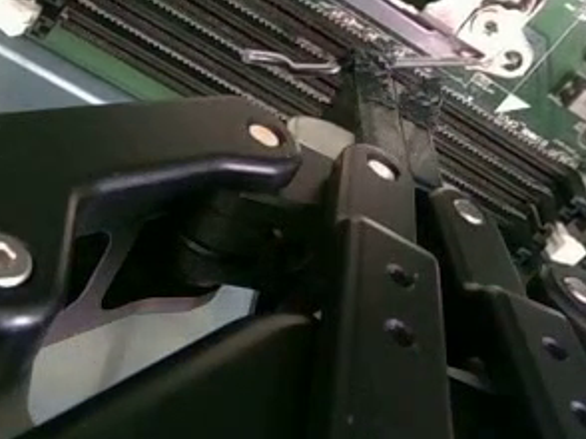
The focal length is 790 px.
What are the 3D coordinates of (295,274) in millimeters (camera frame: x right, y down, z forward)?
(0, 8, 113)

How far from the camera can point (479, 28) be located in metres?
0.180

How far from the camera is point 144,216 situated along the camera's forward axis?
0.100m

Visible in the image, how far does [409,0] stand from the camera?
18.0 centimetres

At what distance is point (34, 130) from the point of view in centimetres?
9.1

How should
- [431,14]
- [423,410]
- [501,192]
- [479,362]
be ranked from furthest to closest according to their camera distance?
1. [501,192]
2. [431,14]
3. [479,362]
4. [423,410]

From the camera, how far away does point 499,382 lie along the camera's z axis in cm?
9.0

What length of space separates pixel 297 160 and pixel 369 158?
0.013 metres

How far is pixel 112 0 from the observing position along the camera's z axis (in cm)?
18.6

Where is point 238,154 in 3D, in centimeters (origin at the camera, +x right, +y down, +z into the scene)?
(-0.7, -0.9, 10.5)

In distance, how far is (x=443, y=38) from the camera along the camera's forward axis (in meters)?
0.187

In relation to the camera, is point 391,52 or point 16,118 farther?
point 391,52

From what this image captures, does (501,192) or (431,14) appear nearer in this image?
(431,14)

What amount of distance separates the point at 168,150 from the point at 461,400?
46 mm

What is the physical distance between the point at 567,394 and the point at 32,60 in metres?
0.154

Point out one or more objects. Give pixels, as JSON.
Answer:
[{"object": "thin wire locking lever", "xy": [293, 64]}]

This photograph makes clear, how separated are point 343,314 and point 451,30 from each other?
116mm

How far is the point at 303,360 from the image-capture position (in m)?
0.084
